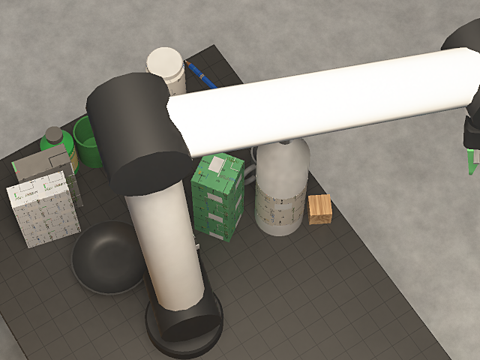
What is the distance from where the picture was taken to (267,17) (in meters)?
3.351

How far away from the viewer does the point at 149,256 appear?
5.443 ft

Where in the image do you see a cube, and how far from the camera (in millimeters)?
(319, 209), 2079 millimeters

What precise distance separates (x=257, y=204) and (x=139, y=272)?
24.1cm

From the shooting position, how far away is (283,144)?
1.847 m

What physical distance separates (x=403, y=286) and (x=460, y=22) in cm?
83.6

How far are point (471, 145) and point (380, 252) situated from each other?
4.441ft

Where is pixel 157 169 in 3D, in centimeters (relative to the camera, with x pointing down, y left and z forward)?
(-1.3, 9.6, 136.6)

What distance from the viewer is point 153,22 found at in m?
3.343

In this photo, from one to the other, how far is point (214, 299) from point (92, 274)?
0.892 ft

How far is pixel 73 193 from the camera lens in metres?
2.067

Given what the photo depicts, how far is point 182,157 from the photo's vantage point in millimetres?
1360

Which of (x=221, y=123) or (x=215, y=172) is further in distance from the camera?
(x=215, y=172)

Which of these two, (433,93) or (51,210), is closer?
(433,93)

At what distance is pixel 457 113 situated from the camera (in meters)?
3.213

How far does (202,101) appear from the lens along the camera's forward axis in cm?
139.1

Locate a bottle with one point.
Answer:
(281, 186)

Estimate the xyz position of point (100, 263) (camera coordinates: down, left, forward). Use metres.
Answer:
(0.148, 0.248, 2.069)

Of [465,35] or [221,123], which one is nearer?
[221,123]
